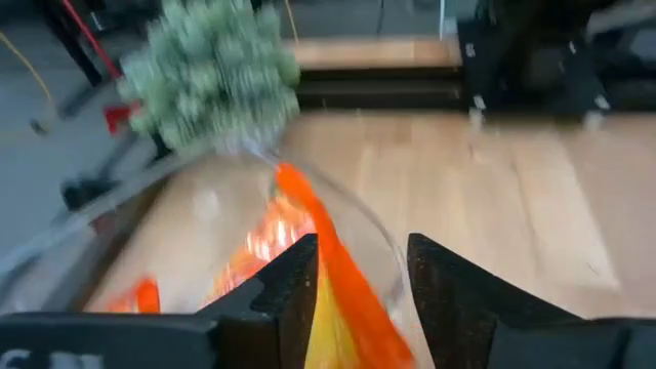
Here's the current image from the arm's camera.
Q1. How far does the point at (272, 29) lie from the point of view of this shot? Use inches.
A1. 11.6 in

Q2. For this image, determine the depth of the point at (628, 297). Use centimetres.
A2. 21.5 cm

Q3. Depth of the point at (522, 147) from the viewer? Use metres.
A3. 0.317 m

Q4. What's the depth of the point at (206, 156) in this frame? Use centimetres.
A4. 37.0 cm

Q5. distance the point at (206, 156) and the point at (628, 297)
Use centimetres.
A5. 38.4 cm

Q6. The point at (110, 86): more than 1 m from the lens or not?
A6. yep

